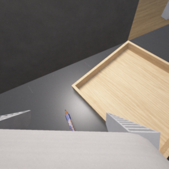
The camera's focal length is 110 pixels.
[request] farther from camera: the tray near [130, 89] than the point at [82, 56]? Return a boolean.
[reply] false
[request] does the point at [117, 109] sit closer to the lens than the point at [106, 61] does
Return a boolean.
[reply] true
[request] Depth estimate for the point at [71, 119], please. Report lengths in inches.
[reply] approximately 10.5 inches
[request] How far apart, point to point, are the point at [93, 126] and the point at [71, 119] in inches?
[reply] approximately 2.2 inches
[request] Tell me how far into the scene the point at [93, 126] sits, measured from the camera. Report lengths in inches.
[reply] approximately 10.1 inches
[request] For the point at [155, 124] and the point at [20, 96], which is farther from the camera?
[reply] the point at [20, 96]
